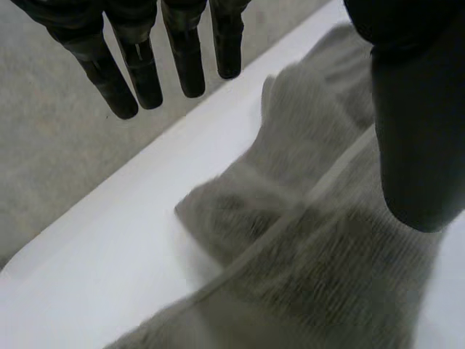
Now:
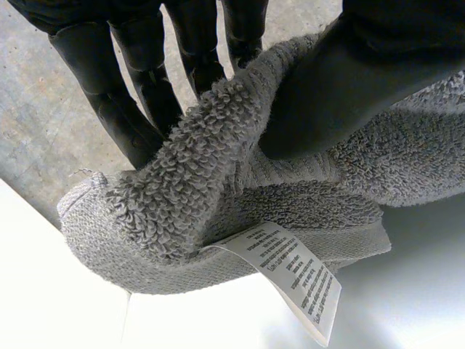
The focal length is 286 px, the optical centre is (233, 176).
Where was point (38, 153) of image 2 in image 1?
out of view
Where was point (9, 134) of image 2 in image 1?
out of view
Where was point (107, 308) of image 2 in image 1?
out of view
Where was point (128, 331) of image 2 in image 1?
out of view
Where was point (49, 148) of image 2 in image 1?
out of view
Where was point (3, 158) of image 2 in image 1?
out of view
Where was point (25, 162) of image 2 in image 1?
out of view
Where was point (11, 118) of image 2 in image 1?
out of view
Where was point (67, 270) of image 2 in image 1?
out of view
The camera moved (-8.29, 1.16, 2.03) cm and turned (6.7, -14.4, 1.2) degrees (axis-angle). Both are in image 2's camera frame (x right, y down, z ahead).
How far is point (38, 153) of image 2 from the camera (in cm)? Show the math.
Match in image 1: out of view, so can't triangulate
Depth ≈ 53.8 cm
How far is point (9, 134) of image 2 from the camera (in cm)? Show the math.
Match in image 1: out of view, so can't triangulate
Depth ≈ 51.9 cm
